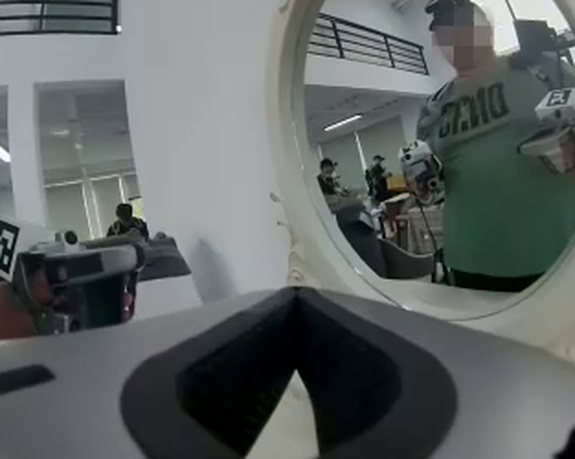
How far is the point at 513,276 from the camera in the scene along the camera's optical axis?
0.979 ft

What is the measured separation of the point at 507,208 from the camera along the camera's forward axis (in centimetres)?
28.7

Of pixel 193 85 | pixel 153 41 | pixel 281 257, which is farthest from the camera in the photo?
pixel 153 41

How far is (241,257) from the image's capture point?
833 mm

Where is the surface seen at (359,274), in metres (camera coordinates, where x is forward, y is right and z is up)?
(0.492, 0.124, -0.081)

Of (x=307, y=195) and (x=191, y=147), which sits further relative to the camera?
(x=191, y=147)

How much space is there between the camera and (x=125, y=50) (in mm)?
1915

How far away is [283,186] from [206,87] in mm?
461

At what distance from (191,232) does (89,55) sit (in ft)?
6.81

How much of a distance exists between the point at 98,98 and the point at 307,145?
2.88 meters

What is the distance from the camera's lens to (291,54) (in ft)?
1.42

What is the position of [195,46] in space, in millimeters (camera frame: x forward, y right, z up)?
(740, -308, 572)

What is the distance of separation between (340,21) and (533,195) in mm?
374

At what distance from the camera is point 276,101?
1.577 ft

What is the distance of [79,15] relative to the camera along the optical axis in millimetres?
1839

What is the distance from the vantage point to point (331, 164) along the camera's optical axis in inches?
19.12

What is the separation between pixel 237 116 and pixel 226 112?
63mm

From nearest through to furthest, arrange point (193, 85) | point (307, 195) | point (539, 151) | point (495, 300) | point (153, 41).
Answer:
1. point (539, 151)
2. point (495, 300)
3. point (307, 195)
4. point (193, 85)
5. point (153, 41)

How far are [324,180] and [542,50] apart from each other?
0.39 meters

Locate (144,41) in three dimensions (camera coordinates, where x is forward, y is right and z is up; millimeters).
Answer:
(1298, -887, 1072)

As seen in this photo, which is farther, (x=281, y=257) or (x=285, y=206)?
(x=281, y=257)

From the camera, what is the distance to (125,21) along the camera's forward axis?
1.77 m

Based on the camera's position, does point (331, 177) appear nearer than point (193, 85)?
Yes
